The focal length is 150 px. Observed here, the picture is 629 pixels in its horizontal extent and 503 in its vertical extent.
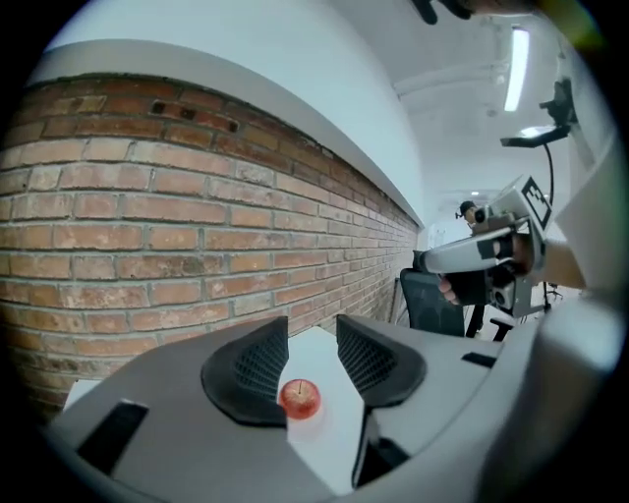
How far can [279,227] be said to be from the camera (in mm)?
424

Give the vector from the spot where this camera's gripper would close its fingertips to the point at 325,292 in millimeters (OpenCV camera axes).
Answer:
(42, 126, 485)

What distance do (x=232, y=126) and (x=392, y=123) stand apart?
3.644ft

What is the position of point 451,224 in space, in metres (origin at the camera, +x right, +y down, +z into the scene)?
(2.920, -0.517, 2.455)

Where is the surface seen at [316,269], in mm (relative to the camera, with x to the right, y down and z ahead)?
(12, 78, 549)

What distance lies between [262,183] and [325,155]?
12.41 inches

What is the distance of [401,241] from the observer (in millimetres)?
1465

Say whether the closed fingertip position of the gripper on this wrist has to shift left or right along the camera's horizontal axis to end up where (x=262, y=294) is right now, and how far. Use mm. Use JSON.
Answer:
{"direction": "left", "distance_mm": 152}

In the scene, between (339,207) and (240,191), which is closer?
(240,191)

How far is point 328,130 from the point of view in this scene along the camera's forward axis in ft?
1.239

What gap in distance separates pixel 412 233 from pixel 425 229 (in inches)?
28.47

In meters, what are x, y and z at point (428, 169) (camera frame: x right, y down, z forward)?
(2.283, -1.590, 2.321)

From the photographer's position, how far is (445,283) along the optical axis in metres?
0.138

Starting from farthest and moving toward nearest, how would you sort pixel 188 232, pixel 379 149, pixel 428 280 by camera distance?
pixel 428 280 > pixel 379 149 > pixel 188 232

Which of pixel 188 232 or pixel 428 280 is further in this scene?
pixel 428 280

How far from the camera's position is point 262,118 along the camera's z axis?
13.23 inches

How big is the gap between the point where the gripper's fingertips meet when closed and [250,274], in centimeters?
31.3

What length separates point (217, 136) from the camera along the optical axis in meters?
0.268

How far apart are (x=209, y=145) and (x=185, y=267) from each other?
28.3 cm

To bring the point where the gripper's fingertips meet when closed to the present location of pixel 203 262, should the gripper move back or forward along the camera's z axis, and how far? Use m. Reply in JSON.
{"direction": "forward", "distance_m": 0.178}

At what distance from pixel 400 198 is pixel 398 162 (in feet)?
0.866

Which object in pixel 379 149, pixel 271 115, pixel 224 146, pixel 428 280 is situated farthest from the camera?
pixel 428 280

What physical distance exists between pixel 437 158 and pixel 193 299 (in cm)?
389.3

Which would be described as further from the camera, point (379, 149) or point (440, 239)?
point (440, 239)

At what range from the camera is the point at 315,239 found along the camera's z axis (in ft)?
1.751

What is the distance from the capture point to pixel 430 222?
7.798 feet

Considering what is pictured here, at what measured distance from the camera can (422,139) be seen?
211.4 cm
